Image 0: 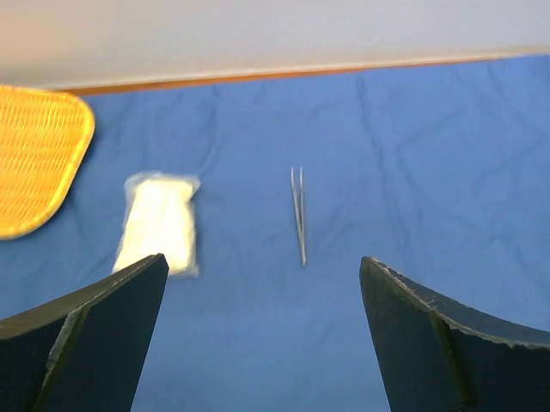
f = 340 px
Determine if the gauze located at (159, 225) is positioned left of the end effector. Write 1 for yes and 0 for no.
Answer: 1
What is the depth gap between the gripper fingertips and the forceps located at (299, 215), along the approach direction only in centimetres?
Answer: 17.4 cm.
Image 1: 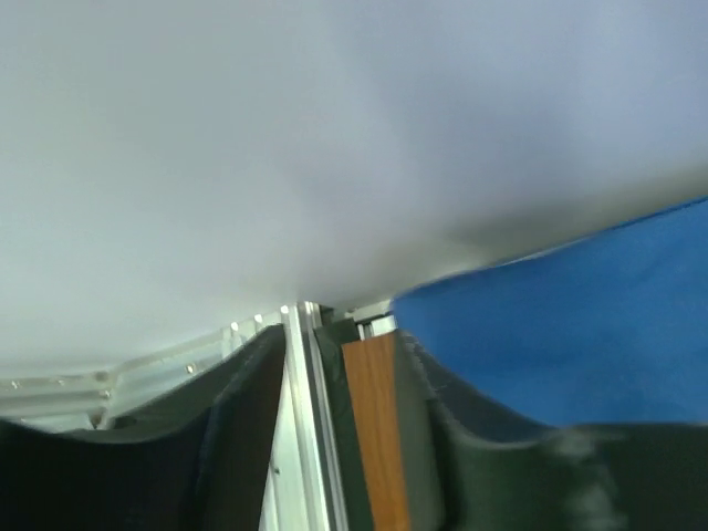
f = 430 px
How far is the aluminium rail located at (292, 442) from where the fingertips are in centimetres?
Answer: 20.7 cm.
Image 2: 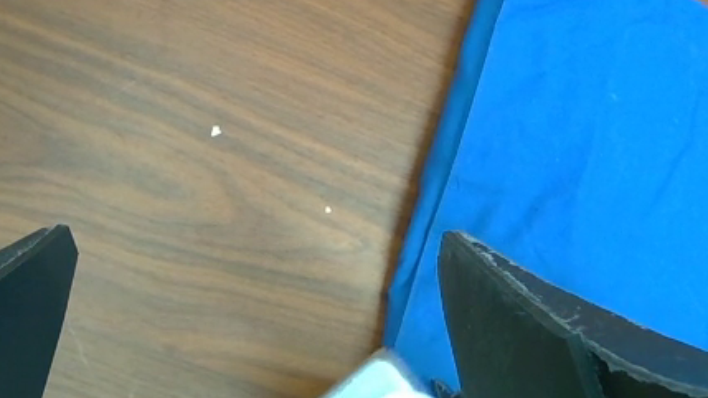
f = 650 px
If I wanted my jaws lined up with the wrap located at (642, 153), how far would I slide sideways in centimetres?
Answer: Right 22.8 cm.
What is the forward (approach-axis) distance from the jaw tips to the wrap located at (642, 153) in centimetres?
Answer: 17.5 cm.
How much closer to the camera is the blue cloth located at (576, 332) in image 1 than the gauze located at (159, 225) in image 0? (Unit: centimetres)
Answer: 12.2 cm.
